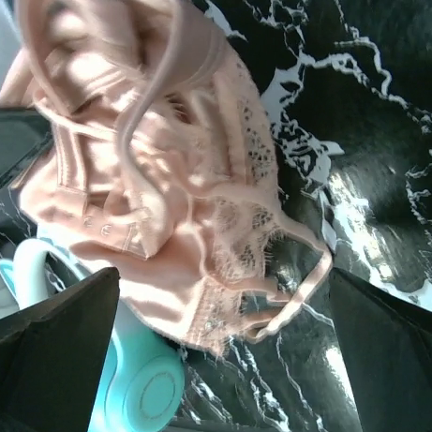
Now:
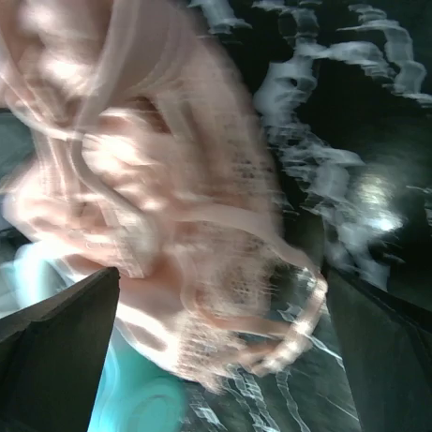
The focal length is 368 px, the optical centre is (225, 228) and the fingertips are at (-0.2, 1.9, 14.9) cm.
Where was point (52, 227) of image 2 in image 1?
[66, 217]
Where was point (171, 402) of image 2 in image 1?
[174, 379]
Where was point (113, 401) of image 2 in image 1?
[120, 381]
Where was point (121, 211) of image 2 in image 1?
[146, 193]
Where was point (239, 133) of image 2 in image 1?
[258, 122]
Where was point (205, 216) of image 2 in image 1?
[224, 194]
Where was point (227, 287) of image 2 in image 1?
[239, 257]
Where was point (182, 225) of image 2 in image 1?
[200, 204]
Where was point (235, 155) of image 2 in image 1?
[253, 141]
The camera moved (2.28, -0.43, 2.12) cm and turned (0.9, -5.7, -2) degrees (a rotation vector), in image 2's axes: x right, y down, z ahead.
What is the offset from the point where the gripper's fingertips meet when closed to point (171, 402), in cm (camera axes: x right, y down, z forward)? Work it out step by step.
In image 1: (174, 379)
Lens distortion: small
Without the rotation = (174, 379) rotated by (-0.9, 5.7, 2) degrees = (205, 383)
Disparity in x = 205 - 171 = 34 px
Pixels from centre = 205 - 225 = -20 px
Depth = (focal length · move right - pixels from centre · move ahead) / disparity = (368 · 2.28 - (-20) · 2.12) / 34 = (839.04 - (-42.4)) / 34 = 881.44 / 34 = 25.9 cm
Right of the camera = (x - centre x) · depth / focal length = (171 - 225) · 25.9 / 368 = -3.8 cm
Down from the camera = (y - centre y) · depth / focal length = (402 - 228) · 25.9 / 368 = 12.2 cm
From the fingertips = (right, down, depth) - fingertips = (-3.8, 12.2, 25.9) - (-0.2, 1.9, 14.9) = (-3.6, 10.3, 11.0) cm
Would the fingertips close on that exact spot? no
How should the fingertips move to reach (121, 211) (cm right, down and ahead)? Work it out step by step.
In image 1: (146, 193)
Lens distortion: small
Without the rotation = (146, 193) rotated by (-0.9, 5.7, 2) degrees = (185, 197)
Disparity in x = 185 - 121 = 64 px
Pixels from centre = 185 - 225 = -40 px
Depth = (focal length · move right - pixels from centre · move ahead) / disparity = (368 · 2.28 - (-40) · 2.12) / 64 = (839.04 - (-84.8)) / 64 = 923.84 / 64 = 14.4 cm
Right of the camera = (x - centre x) · depth / focal length = (121 - 225) · 14.4 / 368 = -4.1 cm
Down from the camera = (y - centre y) · depth / focal length = (211 - 228) · 14.4 / 368 = -0.7 cm
From the fingertips = (right, down, depth) - fingertips = (-4.1, -0.7, 14.4) - (-0.2, 1.9, 14.9) = (-3.9, -2.6, -0.5) cm
Would the fingertips close on that exact spot? no
